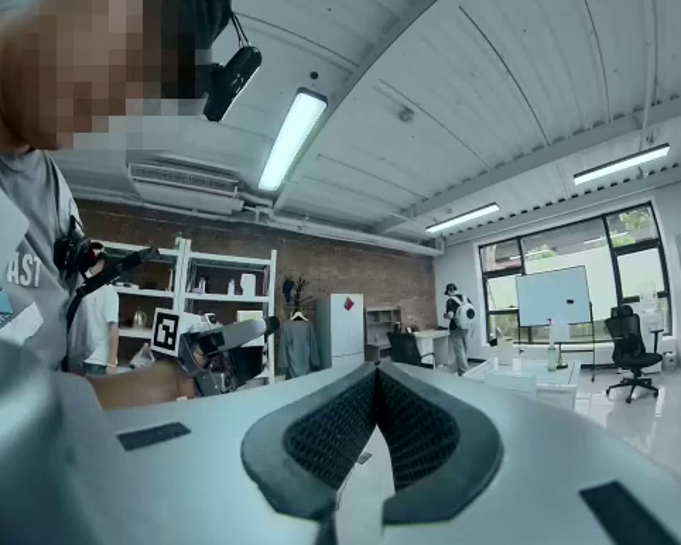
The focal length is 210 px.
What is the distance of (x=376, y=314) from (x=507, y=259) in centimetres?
302.8

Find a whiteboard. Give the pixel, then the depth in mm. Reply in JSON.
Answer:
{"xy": [557, 297], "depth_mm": 2347}

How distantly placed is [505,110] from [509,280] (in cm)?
362.1

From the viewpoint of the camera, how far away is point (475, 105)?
124.0cm

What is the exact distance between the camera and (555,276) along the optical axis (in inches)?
93.61

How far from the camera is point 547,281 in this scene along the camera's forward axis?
2506 mm

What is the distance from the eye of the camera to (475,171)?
2116 millimetres

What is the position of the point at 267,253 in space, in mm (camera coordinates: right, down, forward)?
(-1091, -277, 3162)

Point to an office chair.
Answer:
(629, 352)

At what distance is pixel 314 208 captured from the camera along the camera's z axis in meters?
3.449

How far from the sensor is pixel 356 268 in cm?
389.5

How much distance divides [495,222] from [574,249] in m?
1.645

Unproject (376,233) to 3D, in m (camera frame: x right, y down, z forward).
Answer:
(0.683, -0.748, 3.998)

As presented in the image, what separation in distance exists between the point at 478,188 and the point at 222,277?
3.549 meters

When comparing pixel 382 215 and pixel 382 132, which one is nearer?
pixel 382 132

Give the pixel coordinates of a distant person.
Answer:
(459,321)

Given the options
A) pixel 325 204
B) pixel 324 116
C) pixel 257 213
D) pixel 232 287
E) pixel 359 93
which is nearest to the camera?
pixel 359 93

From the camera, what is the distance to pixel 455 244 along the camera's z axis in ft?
14.845

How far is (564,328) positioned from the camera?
100.8 cm

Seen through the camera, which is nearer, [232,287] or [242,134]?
[242,134]
